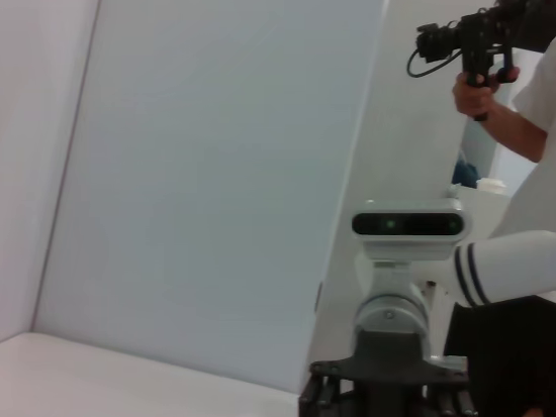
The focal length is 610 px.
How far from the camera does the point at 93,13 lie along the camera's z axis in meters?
0.844

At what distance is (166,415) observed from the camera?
27.66 inches

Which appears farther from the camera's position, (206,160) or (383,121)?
(383,121)

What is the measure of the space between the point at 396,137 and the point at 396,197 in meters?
0.183

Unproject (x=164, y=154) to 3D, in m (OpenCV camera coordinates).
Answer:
(-0.159, -0.075, 0.861)

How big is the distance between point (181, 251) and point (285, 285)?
15.4 centimetres

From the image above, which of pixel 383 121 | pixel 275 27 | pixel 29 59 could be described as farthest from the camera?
pixel 383 121

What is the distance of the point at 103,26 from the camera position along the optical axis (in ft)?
2.790

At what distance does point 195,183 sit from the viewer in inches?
33.96

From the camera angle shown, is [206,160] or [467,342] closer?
[206,160]

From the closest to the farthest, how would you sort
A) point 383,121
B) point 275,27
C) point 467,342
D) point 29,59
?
point 29,59, point 275,27, point 467,342, point 383,121

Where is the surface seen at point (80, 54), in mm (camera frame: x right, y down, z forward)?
(-266, -209, 834)

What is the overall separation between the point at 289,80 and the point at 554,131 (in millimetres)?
511

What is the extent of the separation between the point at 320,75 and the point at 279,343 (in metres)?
0.381

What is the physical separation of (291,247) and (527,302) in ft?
1.463

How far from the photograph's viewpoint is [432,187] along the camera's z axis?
6.153 ft

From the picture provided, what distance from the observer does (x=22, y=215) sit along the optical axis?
784 mm

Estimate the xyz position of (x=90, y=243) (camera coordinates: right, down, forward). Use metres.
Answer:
(-0.264, 0.050, 0.873)

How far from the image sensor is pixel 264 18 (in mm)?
843

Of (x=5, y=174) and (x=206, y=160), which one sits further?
(x=206, y=160)

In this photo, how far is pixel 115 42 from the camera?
0.852 metres

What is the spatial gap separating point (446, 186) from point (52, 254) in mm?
1304

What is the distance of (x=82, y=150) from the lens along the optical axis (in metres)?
0.864
